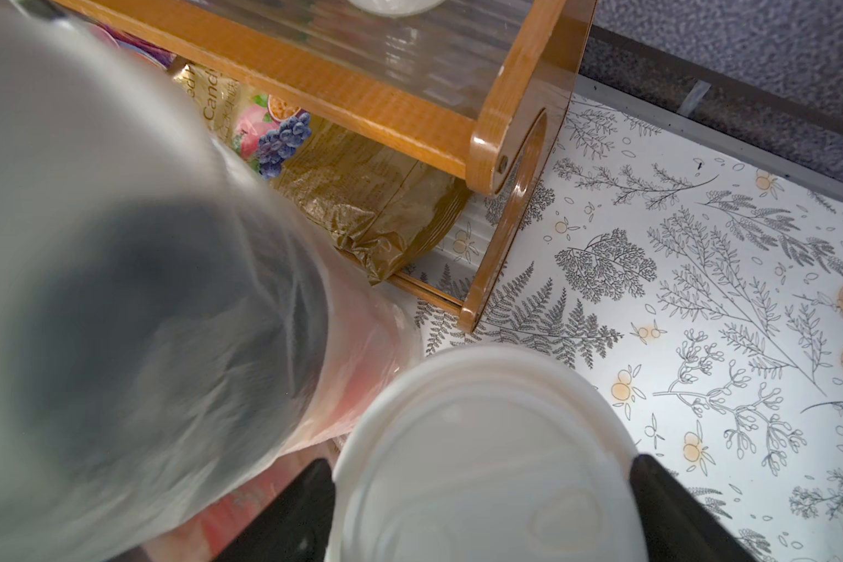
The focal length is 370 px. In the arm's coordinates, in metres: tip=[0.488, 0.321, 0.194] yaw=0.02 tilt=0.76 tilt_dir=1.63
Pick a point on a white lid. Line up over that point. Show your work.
White lid: pixel (485, 499)
Spot straight below the gripper: (479, 478)
Gap right in the picture ≈ 0.002 m
Gap up in the picture ≈ -0.003 m
Picture right, in the arm's axes = (cos(yaw), sin(yaw)) = (cos(0.02), sin(0.02)) = (1.000, 0.020)
Picture up, in the arm's axes = (-sin(yaw), cos(yaw)) = (-0.020, 1.000)
Move = gap right × picture right + gap up × picture up = 0.002 × (1.000, 0.020) + (-0.003) × (-0.020, 1.000) = (0.002, -0.003) m
New position = tip + move = (0.488, 0.321) + (0.002, -0.003) = (0.490, 0.318) m
Length of the move = √(0.002² + (-0.003)²) = 0.004 m
Already lined up (within 0.02 m)? 0.004 < 0.02, so yes
